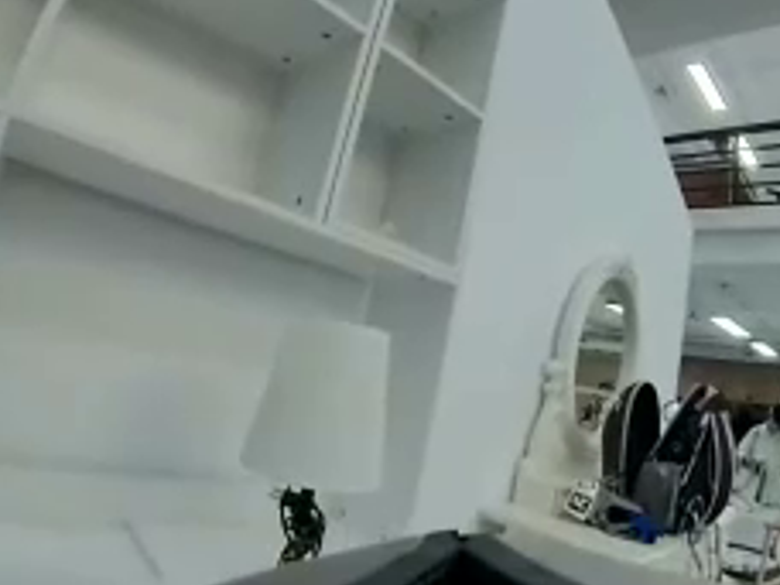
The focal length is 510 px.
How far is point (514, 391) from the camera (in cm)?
148.7
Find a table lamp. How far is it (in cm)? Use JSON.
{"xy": [323, 412], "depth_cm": 50.8}
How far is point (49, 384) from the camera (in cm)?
65.0
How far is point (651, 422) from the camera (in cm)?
157.8
